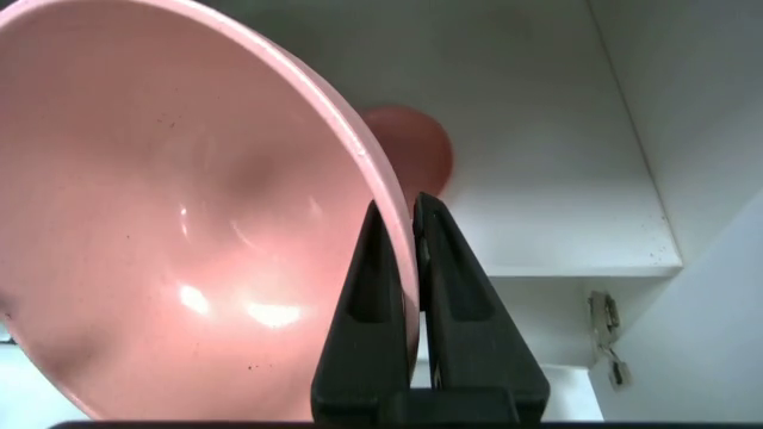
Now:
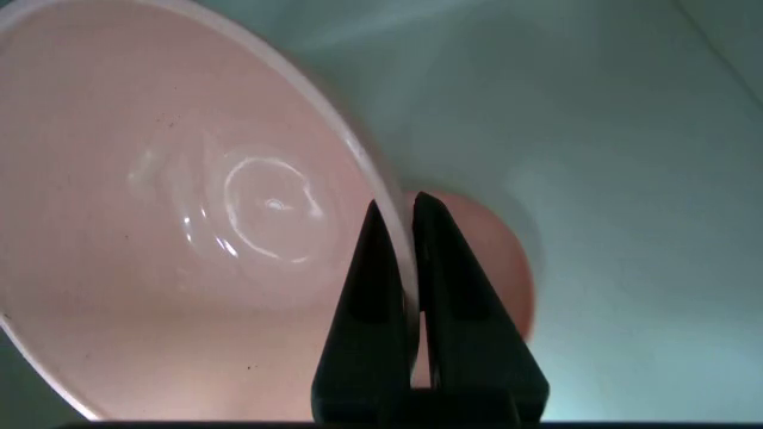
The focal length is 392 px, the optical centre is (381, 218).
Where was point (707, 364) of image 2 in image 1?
[528, 193]
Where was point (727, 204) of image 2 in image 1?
[559, 119]
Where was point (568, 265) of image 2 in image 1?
[470, 150]
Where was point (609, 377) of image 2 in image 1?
[481, 201]
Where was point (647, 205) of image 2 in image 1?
[519, 119]
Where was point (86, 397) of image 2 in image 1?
moved
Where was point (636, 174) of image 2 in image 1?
[517, 102]
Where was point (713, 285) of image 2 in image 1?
[541, 158]
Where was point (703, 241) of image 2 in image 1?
[542, 137]
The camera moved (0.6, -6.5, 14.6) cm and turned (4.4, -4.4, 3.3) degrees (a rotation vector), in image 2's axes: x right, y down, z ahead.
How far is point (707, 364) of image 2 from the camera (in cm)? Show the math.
In image 1: (528, 193)
Lens distortion: small
Corrected for the turn = (528, 193) rotated by (-4.4, 4.4, -3.3) degrees = (562, 213)
Disparity in y = 213 - 364 = -151 px
Pixels from centre = 213 - 218 = -5 px
Depth = (focal length · move down - pixels from centre · move ahead) / disparity = (392 · (-6.5) - (-5) · 14.6) / (-151) = (-2548 - (-73)) / (-151) = -2475 / (-151) = 16.4 cm
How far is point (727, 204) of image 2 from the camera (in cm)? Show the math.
In image 1: (559, 119)
Lens distortion: small
Corrected for the turn = (559, 119) rotated by (-4.4, 4.4, -3.3) degrees = (588, 136)
Disparity in x = 588 - 727 = -139 px
Pixels from centre = 588 - 381 = 207 px
Depth = (focal length · move right - pixels from centre · move ahead) / disparity = (392 · 0.6 - 207 · 14.6) / (-139) = (235.2 - 3022.2) / (-139) = -2787 / (-139) = 20.1 cm
